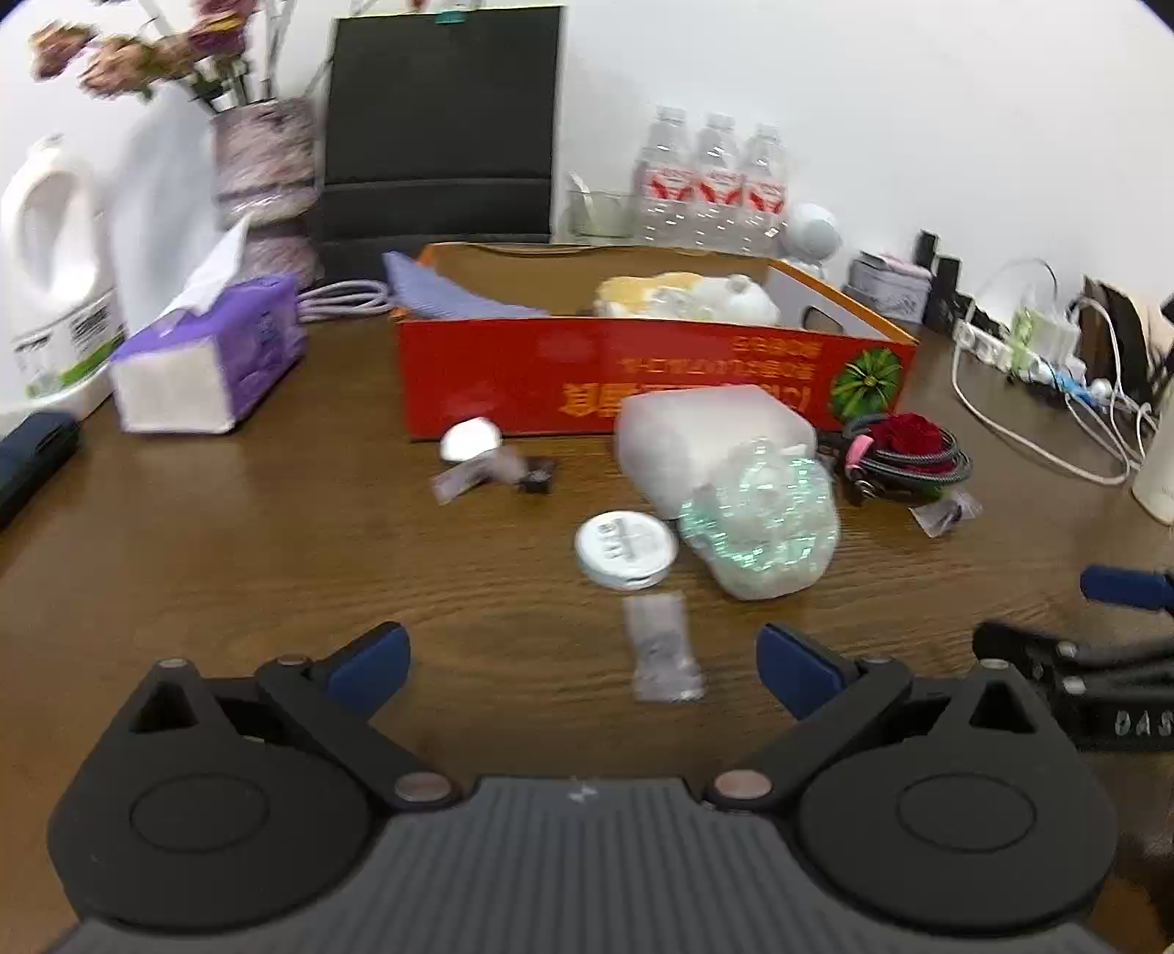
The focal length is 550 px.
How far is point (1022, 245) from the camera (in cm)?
66.7
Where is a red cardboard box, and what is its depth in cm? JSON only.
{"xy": [536, 376], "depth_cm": 28.4}
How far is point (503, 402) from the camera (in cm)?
29.1
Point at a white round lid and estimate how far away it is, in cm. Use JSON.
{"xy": [621, 548], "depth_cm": 22.5}
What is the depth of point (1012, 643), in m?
0.150
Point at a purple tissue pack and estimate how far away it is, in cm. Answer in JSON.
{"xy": [197, 376], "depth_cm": 26.9}
